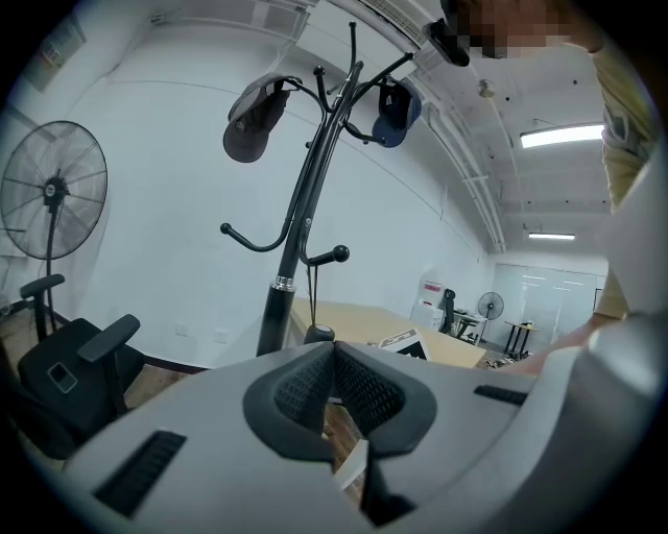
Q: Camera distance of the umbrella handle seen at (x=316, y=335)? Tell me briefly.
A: The umbrella handle seen at (x=316, y=335) lies at roughly 22.1 cm from the camera.
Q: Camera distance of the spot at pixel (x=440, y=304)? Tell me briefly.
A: The spot at pixel (x=440, y=304) lies at roughly 220.6 cm from the camera.
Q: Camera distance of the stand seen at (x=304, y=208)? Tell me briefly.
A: The stand seen at (x=304, y=208) lies at roughly 28.4 cm from the camera.
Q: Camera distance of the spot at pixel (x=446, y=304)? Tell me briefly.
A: The spot at pixel (x=446, y=304) lies at roughly 219.7 cm from the camera.
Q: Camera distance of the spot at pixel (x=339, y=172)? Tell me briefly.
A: The spot at pixel (x=339, y=172) lies at roughly 124.2 cm from the camera.
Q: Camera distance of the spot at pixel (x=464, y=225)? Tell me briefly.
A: The spot at pixel (x=464, y=225) lies at roughly 249.8 cm from the camera.
